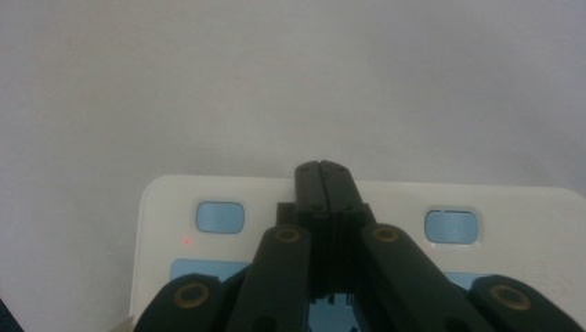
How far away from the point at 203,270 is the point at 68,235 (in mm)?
82

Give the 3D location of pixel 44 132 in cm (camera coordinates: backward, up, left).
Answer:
(-14.8, 1.7, 12.3)

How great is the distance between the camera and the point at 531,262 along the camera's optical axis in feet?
0.334

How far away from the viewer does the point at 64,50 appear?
0.152m

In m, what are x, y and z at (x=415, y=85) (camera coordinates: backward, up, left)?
(-0.141, 0.039, -0.058)

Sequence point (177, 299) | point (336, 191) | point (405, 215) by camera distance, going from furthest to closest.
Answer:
point (405, 215) → point (336, 191) → point (177, 299)

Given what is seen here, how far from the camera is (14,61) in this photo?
15.3 centimetres

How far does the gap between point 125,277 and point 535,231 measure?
168mm

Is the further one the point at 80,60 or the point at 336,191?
the point at 80,60

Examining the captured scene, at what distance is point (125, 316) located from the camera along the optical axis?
13.6 centimetres

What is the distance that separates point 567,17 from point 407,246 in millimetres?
154

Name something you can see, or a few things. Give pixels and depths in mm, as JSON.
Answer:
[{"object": "strip", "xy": [228, 192], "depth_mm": 111}, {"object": "small red light", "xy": [185, 241], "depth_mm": 110}]

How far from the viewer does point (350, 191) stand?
3.42 inches

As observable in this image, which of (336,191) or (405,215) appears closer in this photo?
(336,191)

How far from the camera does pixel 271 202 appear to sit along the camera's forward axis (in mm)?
110

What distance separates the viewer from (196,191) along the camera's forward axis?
112mm

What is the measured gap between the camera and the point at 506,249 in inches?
4.04

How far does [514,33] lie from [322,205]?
0.447 feet
